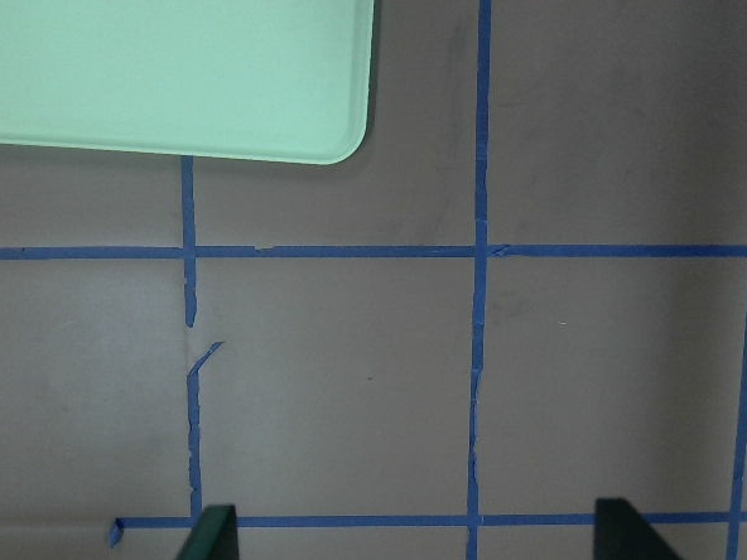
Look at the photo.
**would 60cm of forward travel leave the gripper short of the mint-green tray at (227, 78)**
no

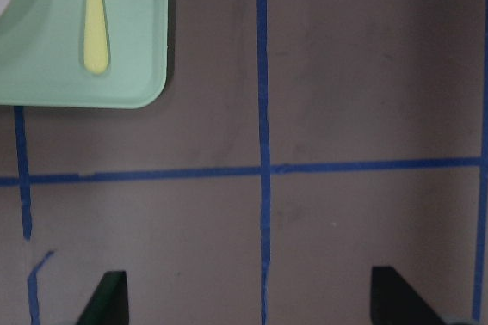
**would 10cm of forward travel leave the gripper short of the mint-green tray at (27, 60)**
yes

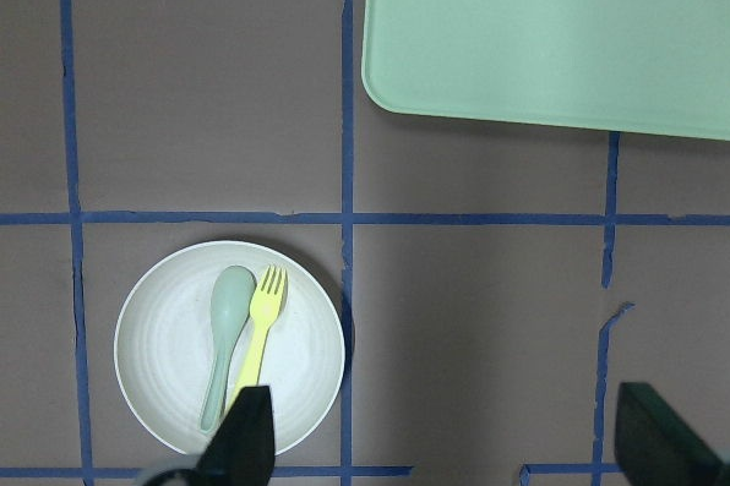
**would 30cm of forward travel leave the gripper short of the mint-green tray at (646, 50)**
yes

